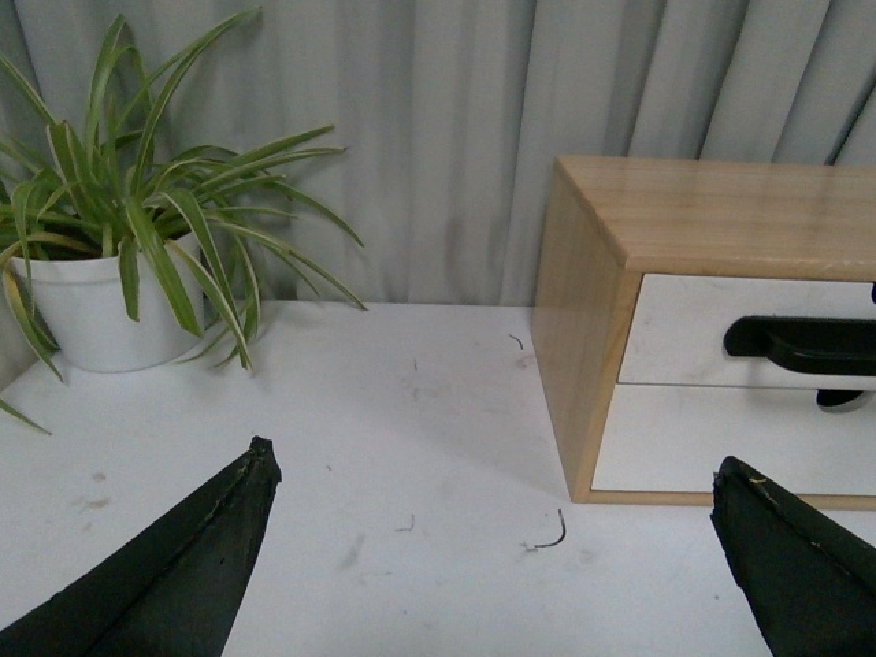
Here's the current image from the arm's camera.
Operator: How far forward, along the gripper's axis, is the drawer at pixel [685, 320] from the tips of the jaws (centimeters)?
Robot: 21.9
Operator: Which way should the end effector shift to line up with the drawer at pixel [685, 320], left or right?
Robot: right
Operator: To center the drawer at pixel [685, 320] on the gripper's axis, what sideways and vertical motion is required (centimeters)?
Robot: right: 14.4; down: 9.1
